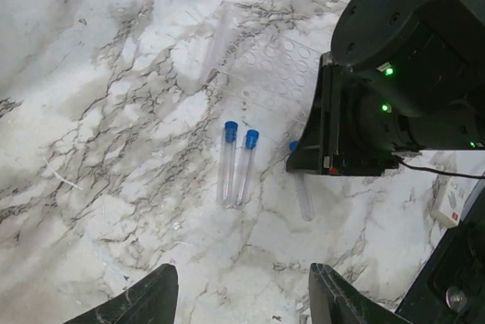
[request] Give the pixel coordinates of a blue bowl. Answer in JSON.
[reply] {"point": null}
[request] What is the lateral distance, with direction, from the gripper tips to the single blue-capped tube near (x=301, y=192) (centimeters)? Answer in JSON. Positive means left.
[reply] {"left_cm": -4.7}
